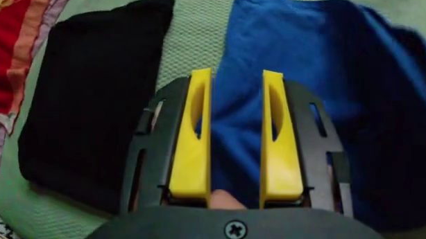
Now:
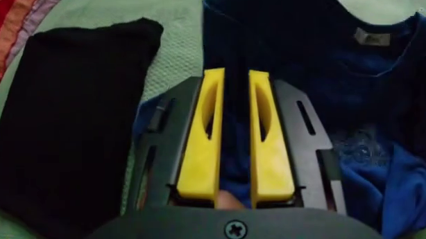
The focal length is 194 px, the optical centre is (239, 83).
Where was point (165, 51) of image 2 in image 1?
[178, 20]
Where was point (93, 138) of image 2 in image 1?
[120, 101]
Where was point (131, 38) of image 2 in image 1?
[146, 11]
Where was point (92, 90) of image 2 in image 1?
[116, 61]
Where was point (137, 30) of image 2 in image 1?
[151, 4]
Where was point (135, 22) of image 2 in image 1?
out of view
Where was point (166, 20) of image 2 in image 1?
out of view
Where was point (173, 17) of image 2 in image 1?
out of view
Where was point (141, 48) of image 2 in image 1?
[157, 18]
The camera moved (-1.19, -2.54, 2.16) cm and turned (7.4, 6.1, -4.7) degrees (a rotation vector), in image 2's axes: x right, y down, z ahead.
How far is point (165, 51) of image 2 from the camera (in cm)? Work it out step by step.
In image 1: (178, 20)
Lens distortion: too large to triangulate
Depth: about 27.1 cm
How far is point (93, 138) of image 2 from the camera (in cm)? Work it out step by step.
In image 1: (120, 101)
Lens distortion: too large to triangulate
Depth: about 18.2 cm
